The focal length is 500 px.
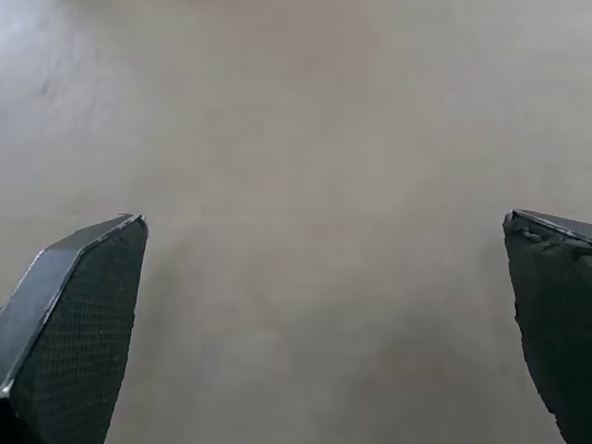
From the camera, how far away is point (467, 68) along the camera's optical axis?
0.535 feet

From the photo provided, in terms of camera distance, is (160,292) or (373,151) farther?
(373,151)

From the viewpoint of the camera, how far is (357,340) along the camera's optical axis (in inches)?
4.18

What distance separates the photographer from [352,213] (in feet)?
0.42

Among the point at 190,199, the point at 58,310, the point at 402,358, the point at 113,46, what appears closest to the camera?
the point at 58,310

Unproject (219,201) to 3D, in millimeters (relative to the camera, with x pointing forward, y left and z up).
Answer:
(131, 20, 5)

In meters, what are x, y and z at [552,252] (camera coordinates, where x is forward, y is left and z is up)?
(0.083, -0.042, -0.005)

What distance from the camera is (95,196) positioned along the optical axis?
133 mm

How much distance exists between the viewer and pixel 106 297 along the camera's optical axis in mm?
80

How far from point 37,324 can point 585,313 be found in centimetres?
7.4

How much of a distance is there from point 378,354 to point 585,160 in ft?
0.27

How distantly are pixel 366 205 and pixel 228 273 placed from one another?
3.9 cm

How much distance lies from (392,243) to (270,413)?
47 millimetres

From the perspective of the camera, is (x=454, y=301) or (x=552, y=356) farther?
(x=454, y=301)

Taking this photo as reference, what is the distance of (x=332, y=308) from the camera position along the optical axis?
0.366 feet

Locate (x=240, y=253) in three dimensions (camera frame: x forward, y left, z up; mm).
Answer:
(121, 13, -8)

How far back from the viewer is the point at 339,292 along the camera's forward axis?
114 millimetres

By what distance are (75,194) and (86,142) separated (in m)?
0.02

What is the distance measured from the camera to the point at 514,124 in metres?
0.15

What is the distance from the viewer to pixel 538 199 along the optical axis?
12.8 cm

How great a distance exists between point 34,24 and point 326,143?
0.465ft

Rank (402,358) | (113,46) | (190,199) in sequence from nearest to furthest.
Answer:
(402,358) < (190,199) < (113,46)
